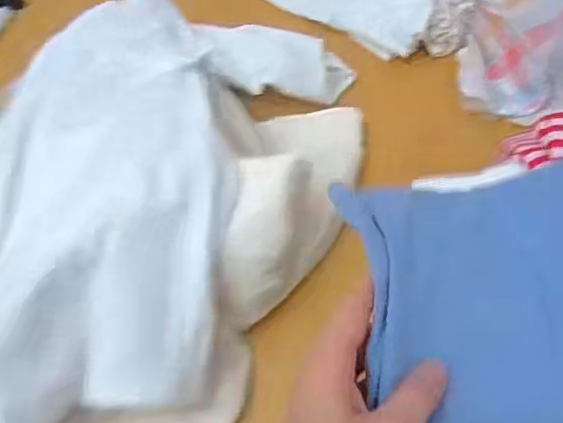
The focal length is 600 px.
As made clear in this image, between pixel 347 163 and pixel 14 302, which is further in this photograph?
pixel 347 163

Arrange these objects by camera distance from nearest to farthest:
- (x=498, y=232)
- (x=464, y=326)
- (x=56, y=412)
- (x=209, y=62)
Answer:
(x=464, y=326), (x=498, y=232), (x=56, y=412), (x=209, y=62)

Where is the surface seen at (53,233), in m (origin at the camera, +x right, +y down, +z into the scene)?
(-0.176, 0.019, 0.540)

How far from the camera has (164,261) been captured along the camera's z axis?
52.4 cm

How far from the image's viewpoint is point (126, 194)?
0.543 metres

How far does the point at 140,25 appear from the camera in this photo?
2.278ft

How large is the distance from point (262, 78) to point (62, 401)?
0.385 metres

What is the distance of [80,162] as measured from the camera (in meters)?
0.581

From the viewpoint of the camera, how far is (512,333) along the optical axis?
28.9 cm

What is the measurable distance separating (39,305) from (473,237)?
1.138 feet

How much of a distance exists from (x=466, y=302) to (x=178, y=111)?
37.9cm

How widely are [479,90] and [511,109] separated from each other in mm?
45

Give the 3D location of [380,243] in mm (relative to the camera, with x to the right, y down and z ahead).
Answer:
(52, 17, 302)

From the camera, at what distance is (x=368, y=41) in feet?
2.502

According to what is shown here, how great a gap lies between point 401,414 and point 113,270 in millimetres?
332

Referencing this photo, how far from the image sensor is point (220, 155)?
0.557 metres

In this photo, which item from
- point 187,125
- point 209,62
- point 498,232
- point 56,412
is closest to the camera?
point 498,232

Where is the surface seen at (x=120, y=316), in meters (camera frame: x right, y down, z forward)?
(-0.121, 0.085, 0.518)

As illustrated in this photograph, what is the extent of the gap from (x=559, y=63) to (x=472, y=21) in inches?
5.28

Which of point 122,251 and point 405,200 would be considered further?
point 122,251

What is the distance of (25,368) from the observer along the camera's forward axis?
49.5cm

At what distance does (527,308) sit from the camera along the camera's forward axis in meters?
0.293
